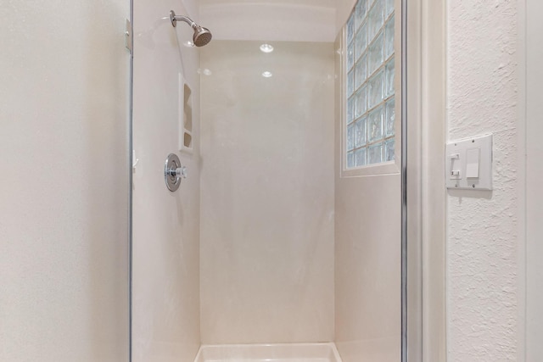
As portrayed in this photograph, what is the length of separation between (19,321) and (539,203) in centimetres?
86

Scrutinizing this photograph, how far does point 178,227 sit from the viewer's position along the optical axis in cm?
136

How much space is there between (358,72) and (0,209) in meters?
1.38

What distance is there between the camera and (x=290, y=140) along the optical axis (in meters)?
1.78

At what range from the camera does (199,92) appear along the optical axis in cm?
170

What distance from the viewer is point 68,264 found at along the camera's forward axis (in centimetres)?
63

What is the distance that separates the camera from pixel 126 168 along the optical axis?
34.8 inches

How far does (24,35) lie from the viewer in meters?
0.51

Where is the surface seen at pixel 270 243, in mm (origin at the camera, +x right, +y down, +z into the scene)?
(-7, 369, 1801)

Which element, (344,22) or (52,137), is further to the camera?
(344,22)

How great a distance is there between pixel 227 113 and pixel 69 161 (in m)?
1.18

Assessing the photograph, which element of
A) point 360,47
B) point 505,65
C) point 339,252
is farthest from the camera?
point 339,252

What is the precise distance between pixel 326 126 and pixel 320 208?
47cm

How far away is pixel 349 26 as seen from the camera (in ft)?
5.06

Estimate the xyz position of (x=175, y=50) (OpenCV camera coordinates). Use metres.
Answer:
(-0.40, -0.54, 1.26)

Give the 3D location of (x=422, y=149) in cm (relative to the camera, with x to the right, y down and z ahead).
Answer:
(40, -8, 81)

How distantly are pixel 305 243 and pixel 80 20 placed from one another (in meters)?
1.48

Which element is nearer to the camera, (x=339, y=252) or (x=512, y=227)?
(x=512, y=227)

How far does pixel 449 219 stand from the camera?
72cm

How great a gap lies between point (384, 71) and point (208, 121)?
99 centimetres

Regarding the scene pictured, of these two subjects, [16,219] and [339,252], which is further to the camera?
[339,252]

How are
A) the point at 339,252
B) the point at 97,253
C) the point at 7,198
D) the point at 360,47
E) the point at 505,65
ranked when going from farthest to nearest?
1. the point at 339,252
2. the point at 360,47
3. the point at 97,253
4. the point at 505,65
5. the point at 7,198

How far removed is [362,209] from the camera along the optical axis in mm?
1324
